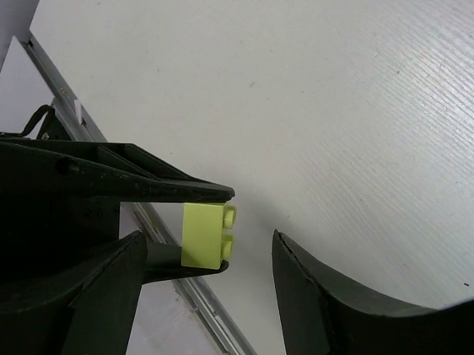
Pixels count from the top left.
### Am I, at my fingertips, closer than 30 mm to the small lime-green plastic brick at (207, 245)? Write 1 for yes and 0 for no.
1

